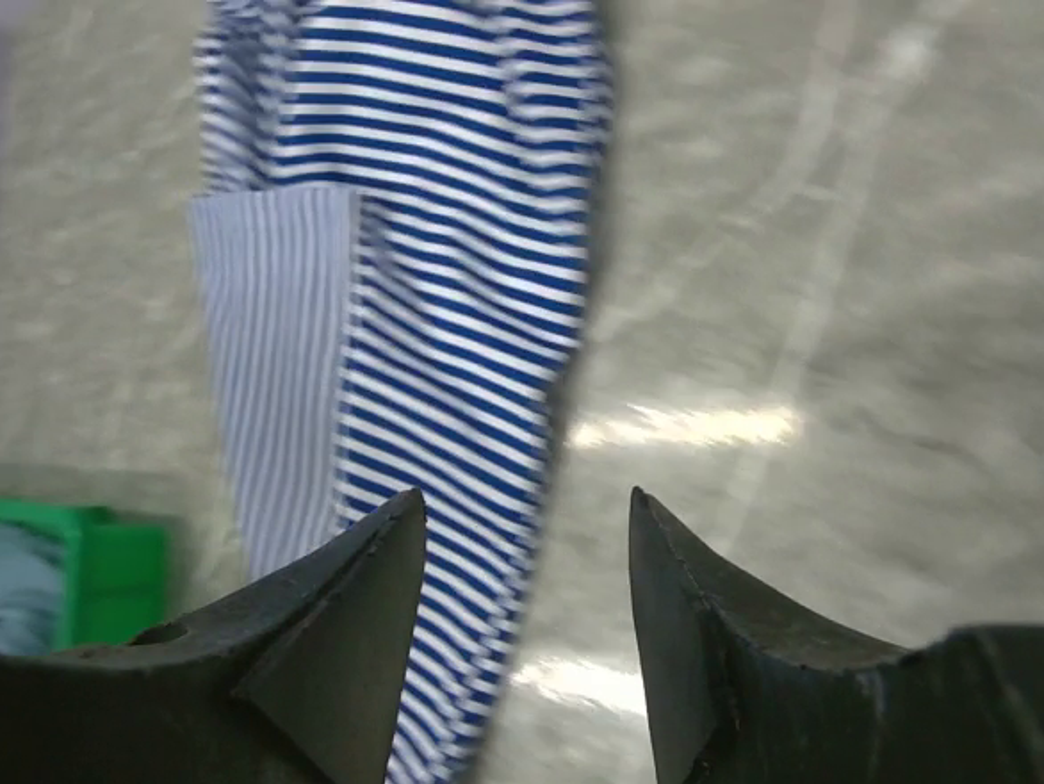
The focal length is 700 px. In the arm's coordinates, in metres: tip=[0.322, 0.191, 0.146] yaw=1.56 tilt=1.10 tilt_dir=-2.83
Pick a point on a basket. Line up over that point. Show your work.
Basket: at (89, 553)
Spot straight below the gripper: (730, 513)
Error right in the image ≈ -0.347 m
Error up in the image ≈ -0.023 m
Image right, in the arm's axes = (cos(yaw), sin(yaw)) = (cos(1.56), sin(1.56)) = (0.011, 1.000)
Image up, in the arm's axes = (-sin(yaw), cos(yaw)) = (-1.000, 0.011)
Move = error right × image right + error up × image up = -0.347 × (0.011, 1.000) + (-0.023) × (-1.000, 0.011) = (0.019, -0.347) m
Goal = tip + move = (0.322, 0.191) + (0.019, -0.347) = (0.341, -0.156) m
Length of the move = √(0.019² + (-0.347)²) = 0.348 m
Lined up before the move (within 0.02 m)? 0.348 ≥ 0.02, so no
